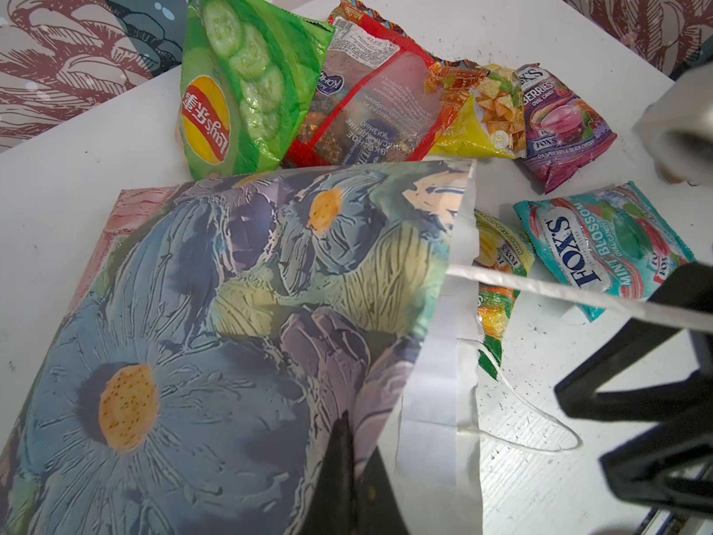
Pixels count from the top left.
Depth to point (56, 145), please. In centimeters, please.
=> 37 cm or so.
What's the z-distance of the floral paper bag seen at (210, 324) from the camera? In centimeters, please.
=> I'd estimate 14 cm.
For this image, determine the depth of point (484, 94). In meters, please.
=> Looks like 0.36 m.
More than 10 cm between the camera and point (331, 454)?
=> no
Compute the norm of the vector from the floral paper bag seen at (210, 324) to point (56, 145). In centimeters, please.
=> About 42 cm.
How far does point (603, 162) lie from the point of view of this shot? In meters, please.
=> 0.39 m from the camera.
